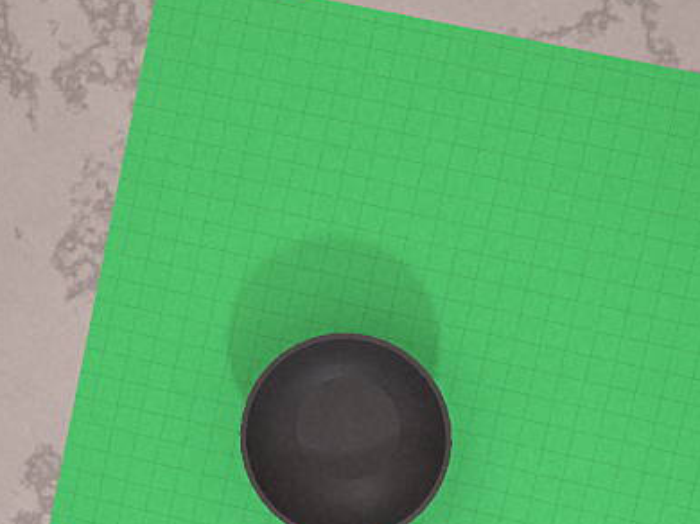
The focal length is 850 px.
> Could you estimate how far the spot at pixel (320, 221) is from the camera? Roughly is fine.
around 46 centimeters
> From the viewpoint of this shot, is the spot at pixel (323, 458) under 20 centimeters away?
no
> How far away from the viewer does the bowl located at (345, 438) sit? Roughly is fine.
around 45 centimeters
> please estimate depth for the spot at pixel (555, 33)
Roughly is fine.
around 46 centimeters
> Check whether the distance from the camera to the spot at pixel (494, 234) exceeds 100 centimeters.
no
